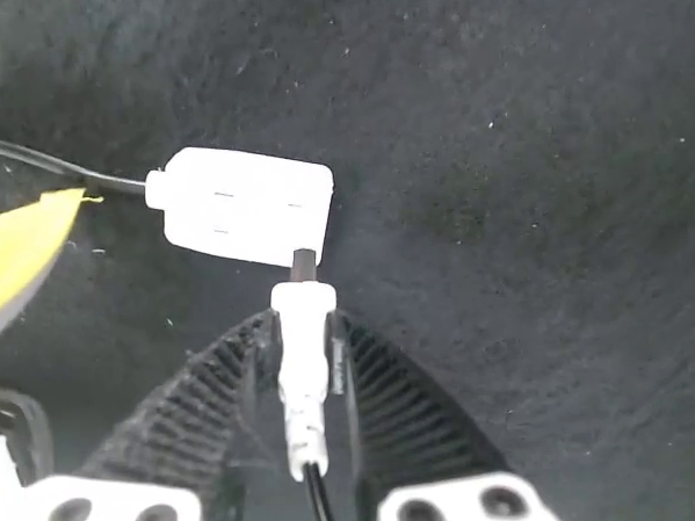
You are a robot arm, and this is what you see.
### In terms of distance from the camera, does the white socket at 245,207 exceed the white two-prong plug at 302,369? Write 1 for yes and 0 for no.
1

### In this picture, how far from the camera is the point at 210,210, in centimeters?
15.8 cm

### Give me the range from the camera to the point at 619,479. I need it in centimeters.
22.3 cm

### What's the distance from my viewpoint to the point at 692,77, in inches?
6.0 in

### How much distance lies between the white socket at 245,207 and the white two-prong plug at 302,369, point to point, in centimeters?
5.7 cm

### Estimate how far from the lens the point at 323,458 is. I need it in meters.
0.116 m

